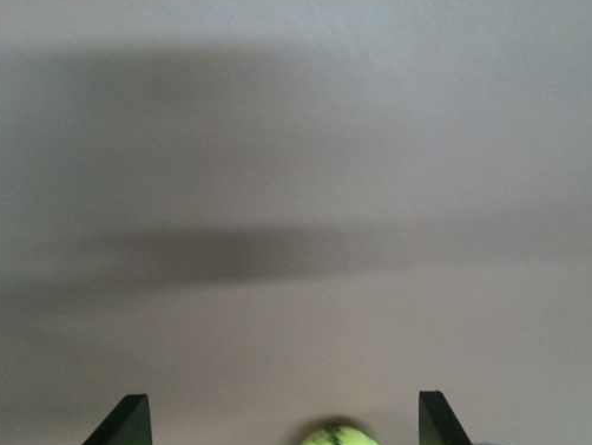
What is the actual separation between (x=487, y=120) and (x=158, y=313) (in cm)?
23.4

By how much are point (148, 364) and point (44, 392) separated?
0.07 metres

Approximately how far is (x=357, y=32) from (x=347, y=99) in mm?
35

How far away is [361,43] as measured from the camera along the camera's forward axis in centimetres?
24.6

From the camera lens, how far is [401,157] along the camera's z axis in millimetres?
269

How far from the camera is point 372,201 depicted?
0.911 ft

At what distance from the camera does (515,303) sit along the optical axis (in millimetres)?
311

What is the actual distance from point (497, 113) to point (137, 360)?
275mm

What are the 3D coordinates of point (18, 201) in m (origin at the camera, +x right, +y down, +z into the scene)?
(-0.156, -0.012, 0.263)

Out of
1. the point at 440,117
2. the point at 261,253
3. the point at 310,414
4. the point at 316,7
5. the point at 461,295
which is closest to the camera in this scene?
the point at 316,7

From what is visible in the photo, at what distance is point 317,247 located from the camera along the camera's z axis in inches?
11.25

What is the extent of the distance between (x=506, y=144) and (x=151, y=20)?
0.21 meters

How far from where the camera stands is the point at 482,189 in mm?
280

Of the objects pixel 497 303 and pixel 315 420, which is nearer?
pixel 497 303

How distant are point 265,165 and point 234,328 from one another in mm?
111

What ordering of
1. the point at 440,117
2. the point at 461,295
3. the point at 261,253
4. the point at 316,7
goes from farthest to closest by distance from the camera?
the point at 461,295 → the point at 261,253 → the point at 440,117 → the point at 316,7

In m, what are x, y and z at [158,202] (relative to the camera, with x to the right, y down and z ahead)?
(-0.079, -0.012, 0.268)

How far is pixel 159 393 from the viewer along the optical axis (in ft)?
1.03

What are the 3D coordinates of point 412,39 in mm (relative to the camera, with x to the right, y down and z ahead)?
(63, -99, 247)

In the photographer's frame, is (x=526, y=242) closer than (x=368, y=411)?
Yes

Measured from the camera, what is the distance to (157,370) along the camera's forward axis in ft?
1.01

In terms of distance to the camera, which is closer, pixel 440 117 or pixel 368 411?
pixel 440 117

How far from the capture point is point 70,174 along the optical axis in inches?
10.20
